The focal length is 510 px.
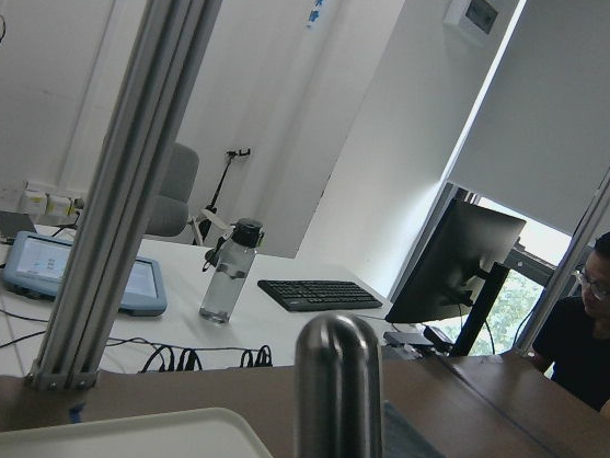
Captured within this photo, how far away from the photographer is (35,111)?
2220mm

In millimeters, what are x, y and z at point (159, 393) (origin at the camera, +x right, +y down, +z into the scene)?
(-185, 209, 650)

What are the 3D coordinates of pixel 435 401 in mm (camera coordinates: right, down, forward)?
(241, 319, 950)

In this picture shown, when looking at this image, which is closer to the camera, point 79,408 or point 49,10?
point 79,408

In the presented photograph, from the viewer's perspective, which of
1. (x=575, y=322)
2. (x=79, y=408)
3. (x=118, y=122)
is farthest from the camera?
(x=575, y=322)

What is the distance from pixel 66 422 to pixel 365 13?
2296mm

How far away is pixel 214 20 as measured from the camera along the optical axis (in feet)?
1.71

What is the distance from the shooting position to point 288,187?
2.61m

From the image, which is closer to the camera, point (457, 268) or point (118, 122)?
point (118, 122)

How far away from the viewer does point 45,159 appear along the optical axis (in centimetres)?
232.3

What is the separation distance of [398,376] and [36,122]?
2000mm

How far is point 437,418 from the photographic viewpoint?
35.27 inches

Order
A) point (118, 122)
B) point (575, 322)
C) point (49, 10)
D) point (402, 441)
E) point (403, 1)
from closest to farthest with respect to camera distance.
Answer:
1. point (118, 122)
2. point (402, 441)
3. point (575, 322)
4. point (49, 10)
5. point (403, 1)

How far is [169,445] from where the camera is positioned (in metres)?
0.58

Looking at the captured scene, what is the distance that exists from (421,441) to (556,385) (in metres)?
0.72

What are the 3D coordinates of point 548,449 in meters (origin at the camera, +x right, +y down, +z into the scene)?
(0.451, 0.409, 0.952)

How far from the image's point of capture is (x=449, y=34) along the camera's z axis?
2522mm

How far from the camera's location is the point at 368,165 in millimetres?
2562

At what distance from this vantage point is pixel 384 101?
8.029 feet

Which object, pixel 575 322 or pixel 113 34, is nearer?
pixel 575 322

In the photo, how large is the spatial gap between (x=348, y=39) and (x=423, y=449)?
2.10 meters

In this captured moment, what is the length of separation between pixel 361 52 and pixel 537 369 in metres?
1.62

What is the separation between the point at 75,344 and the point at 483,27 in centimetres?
260.6
